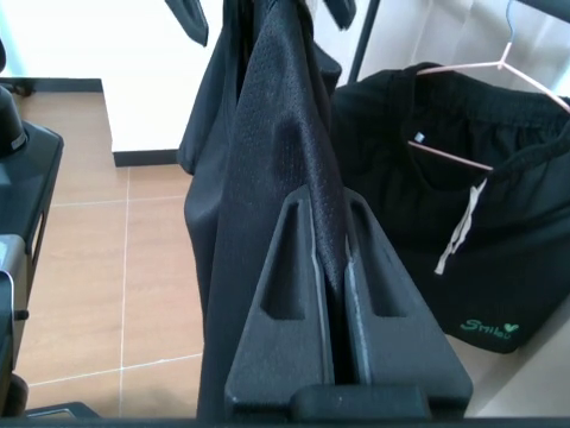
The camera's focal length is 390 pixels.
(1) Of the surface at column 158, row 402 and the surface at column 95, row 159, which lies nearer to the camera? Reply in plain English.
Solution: the surface at column 158, row 402
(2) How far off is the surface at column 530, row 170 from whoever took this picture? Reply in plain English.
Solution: Maybe 1.6 feet.
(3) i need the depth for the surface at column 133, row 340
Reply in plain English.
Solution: 4.2 feet.
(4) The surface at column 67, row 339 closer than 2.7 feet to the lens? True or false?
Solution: False
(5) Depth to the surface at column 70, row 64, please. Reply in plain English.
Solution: 7.2 feet or so.
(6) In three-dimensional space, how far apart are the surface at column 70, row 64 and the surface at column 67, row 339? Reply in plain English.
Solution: 5.5 feet
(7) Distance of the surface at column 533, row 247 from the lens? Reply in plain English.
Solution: It's about 1.7 feet away.
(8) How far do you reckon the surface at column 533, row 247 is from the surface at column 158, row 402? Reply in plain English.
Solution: About 3.6 feet, straight-line.
